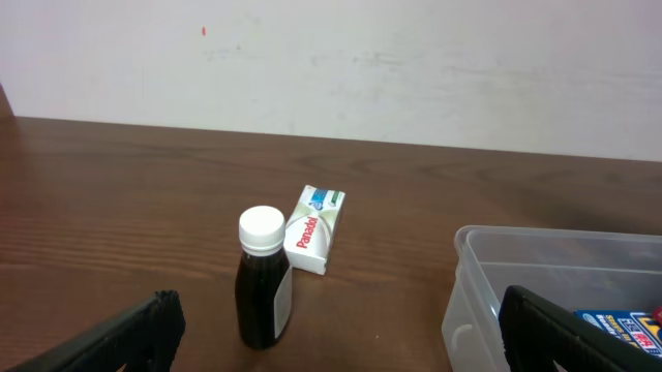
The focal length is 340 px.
[INFO] the white medicine box @ x=317, y=230 camera distance: 34 centimetres
[INFO] the bottle @ x=262, y=279 side-to-side offset: 5 centimetres left
